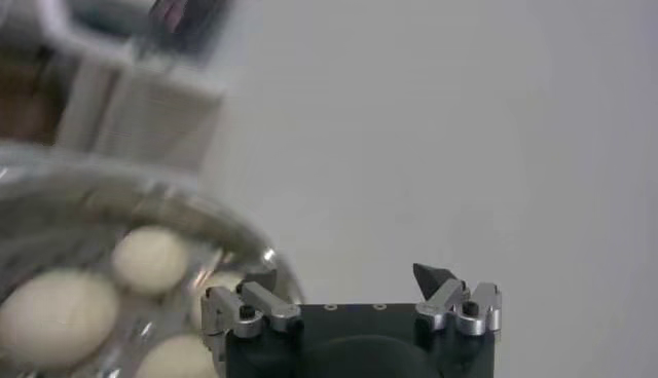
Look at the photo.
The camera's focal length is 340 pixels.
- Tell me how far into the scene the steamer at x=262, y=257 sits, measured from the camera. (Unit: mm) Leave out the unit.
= 401
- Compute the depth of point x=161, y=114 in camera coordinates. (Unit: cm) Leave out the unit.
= 106.5
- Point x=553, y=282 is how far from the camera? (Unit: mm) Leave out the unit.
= 382
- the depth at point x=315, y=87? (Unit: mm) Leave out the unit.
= 676
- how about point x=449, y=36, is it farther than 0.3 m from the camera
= yes
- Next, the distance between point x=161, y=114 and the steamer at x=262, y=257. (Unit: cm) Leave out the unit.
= 87.0
